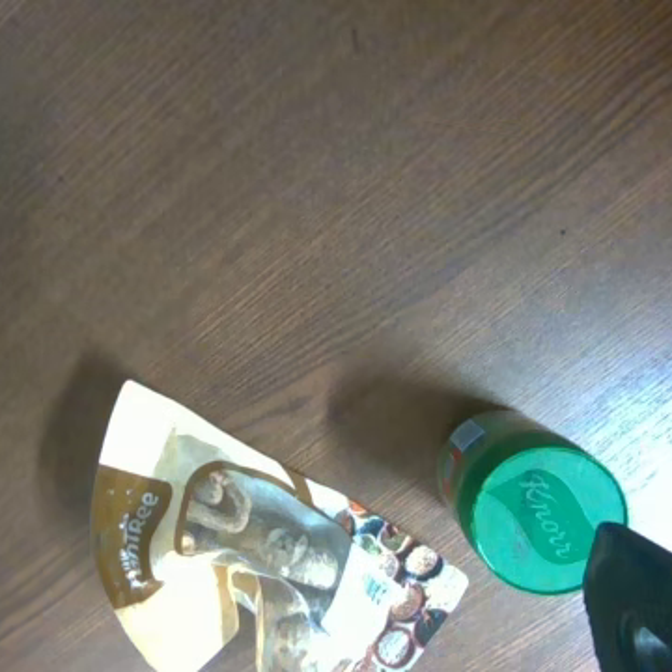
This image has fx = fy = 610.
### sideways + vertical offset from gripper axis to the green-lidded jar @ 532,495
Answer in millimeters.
107 right / 96 down

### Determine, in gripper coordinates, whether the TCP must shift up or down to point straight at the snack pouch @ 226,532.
down

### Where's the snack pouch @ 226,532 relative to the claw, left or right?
left

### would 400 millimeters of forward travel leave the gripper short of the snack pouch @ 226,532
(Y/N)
N

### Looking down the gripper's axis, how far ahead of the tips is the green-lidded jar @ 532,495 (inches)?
5.2

